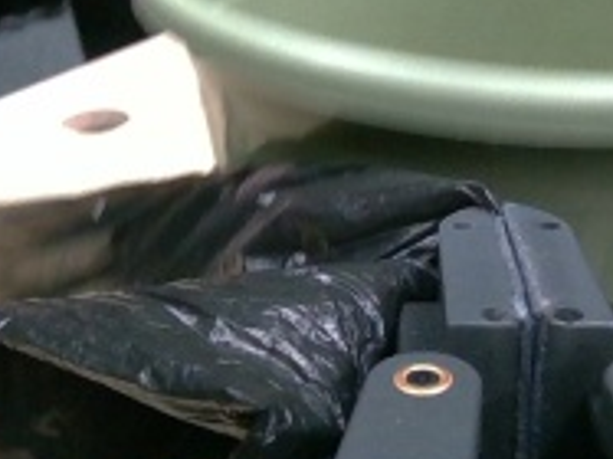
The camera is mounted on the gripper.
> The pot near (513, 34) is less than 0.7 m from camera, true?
Yes.
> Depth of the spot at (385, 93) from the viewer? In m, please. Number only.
0.147
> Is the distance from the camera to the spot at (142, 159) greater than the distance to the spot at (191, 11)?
Yes.
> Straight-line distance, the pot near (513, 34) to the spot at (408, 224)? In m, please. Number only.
0.224
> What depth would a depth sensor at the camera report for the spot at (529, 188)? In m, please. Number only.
0.155
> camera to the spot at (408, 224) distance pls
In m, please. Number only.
0.131
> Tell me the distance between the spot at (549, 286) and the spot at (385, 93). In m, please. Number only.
0.074
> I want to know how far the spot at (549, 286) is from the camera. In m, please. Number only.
0.084
